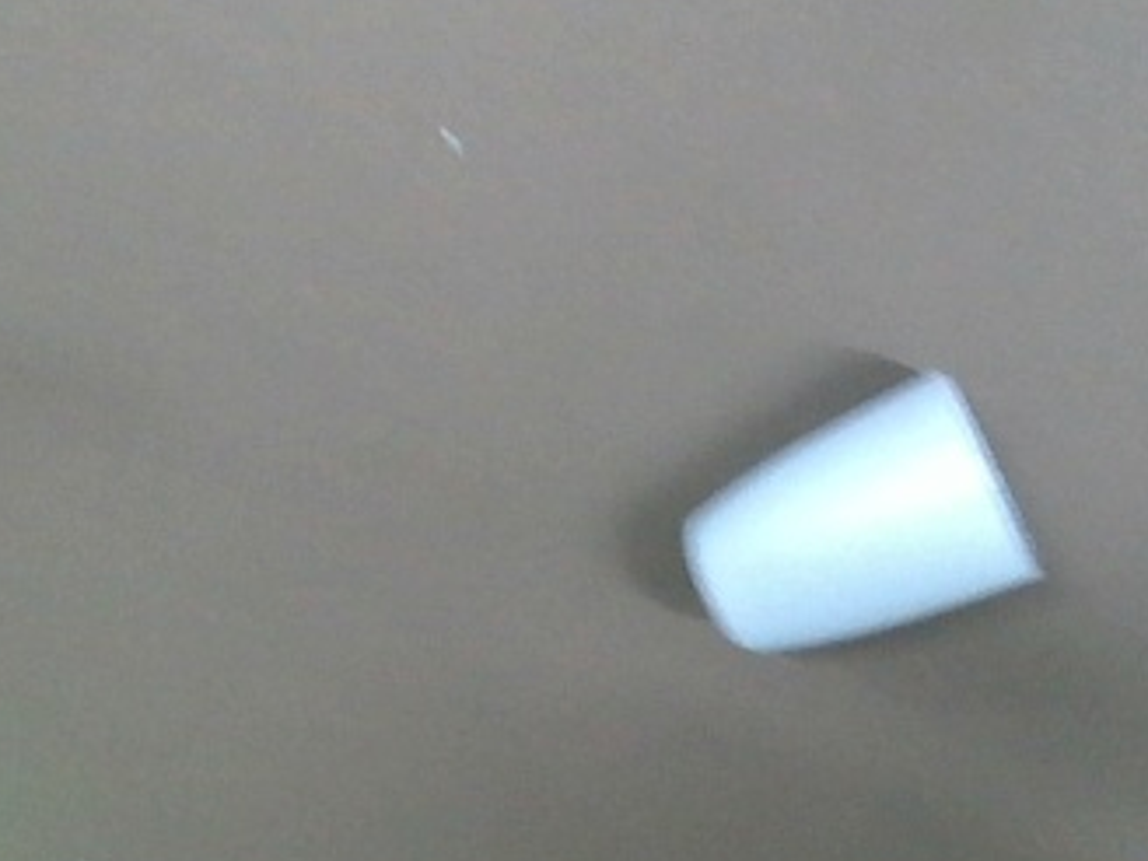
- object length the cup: 0.119 m
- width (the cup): 0.078 m
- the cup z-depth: 0.476 m
